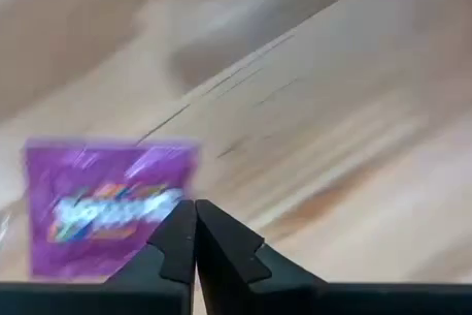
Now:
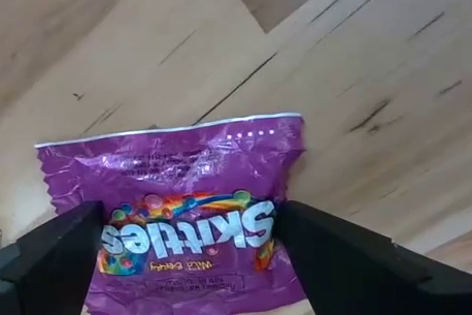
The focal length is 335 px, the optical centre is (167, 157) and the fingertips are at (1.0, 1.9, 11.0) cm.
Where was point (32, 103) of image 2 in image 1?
[23, 122]
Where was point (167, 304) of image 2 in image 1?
[95, 262]
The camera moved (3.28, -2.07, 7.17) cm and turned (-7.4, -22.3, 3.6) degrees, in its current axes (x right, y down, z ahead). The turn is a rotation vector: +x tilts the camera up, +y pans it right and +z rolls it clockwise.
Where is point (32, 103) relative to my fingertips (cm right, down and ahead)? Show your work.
In image 1: (23, 122)
Lens distortion: small
With the camera's turn undone = (23, 122) rotated by (7.4, 22.3, -3.6) degrees = (157, 86)
Parallax in x = 157 − 32 = 125 px
Pixels from centre = 157 − 167 = -10 px
Depth = (focal length × move right − pixels from centre × move ahead) ÷ parallax = (335 × 3.28 − (-10) × 7.17) ÷ 125 = (1098.8 − (-71.7)) ÷ 125 = 1170.5 ÷ 125 = 9.4 cm
Right of the camera = (x − centre x) × depth ÷ focal length = (32 − 167) × 9.4 ÷ 335 = -3.8 cm
Down from the camera = (y − centre y) × depth ÷ focal length = (103 − 157) × 9.4 ÷ 335 = -1.5 cm
Offset = (right, down, depth) − fingertips = (-3.8, -1.5, 9.4) − (1.0, 1.9, 11.0) = (-4.8, -3.4, -1.6) cm
Between the fingers? no
